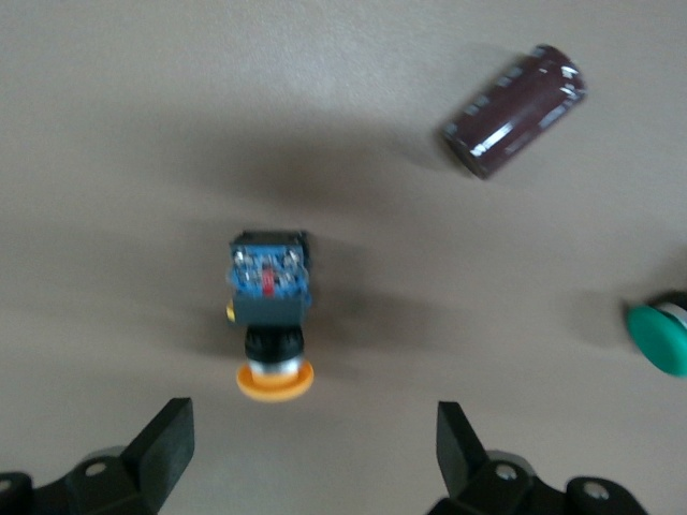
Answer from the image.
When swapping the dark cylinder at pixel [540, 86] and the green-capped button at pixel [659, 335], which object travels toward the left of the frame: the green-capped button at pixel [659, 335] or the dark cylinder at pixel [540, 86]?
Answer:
The green-capped button
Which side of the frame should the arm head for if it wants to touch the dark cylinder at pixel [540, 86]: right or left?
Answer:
Right
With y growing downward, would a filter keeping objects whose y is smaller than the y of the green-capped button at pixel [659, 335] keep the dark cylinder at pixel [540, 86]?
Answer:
Yes
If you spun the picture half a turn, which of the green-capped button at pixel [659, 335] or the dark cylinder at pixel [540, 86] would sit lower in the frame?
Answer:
The dark cylinder
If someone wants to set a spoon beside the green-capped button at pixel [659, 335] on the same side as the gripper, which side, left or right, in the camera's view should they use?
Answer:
Left
